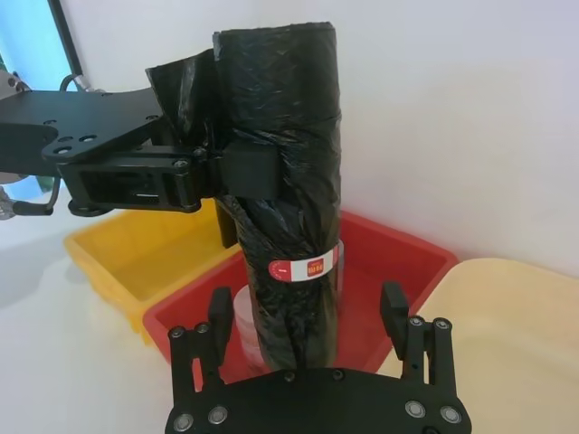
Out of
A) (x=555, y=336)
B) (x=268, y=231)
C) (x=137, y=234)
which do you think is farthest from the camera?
(x=137, y=234)

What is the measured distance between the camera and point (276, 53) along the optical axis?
11.4 centimetres

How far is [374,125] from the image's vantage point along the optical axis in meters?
0.368

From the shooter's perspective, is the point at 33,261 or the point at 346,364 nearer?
the point at 346,364

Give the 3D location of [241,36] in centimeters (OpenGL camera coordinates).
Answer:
(-1.6, 5.9, -11.4)

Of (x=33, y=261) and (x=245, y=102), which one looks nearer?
(x=245, y=102)

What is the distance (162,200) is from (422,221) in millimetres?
312

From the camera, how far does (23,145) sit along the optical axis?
150mm

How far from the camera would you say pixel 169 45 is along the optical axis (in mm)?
525

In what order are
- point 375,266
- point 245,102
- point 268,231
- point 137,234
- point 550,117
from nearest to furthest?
point 245,102
point 268,231
point 550,117
point 375,266
point 137,234

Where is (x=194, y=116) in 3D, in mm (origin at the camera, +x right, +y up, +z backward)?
(-37, 39, -136)

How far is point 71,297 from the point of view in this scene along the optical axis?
41.6cm

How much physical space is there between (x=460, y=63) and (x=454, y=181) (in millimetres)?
105

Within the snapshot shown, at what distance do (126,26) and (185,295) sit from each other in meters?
0.503

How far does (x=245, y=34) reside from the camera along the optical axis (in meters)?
0.114

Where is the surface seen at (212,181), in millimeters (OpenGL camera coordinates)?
(-31, 14, -139)

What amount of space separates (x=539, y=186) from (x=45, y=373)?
0.476 meters

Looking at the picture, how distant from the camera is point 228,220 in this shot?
17.64 inches

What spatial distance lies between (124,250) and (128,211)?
0.051 metres

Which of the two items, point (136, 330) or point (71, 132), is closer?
point (71, 132)

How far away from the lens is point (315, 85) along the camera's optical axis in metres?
0.121

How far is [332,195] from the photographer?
144 millimetres
